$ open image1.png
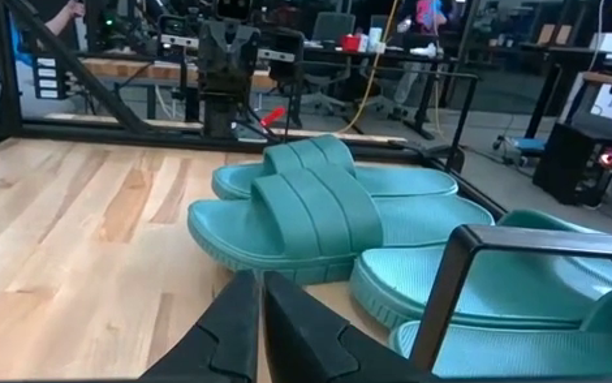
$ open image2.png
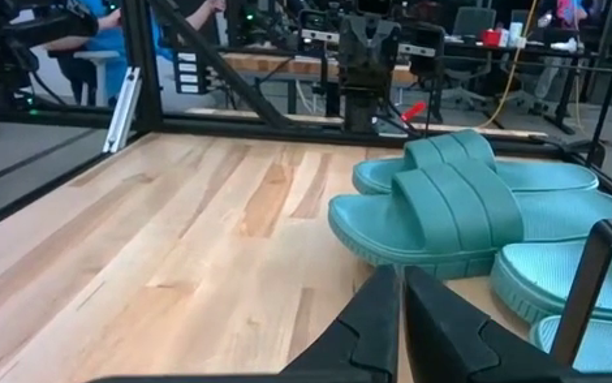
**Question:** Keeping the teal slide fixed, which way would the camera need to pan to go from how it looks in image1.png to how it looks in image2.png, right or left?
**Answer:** Left

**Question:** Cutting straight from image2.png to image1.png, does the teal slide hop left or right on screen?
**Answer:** Left

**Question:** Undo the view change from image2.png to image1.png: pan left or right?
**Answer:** Left

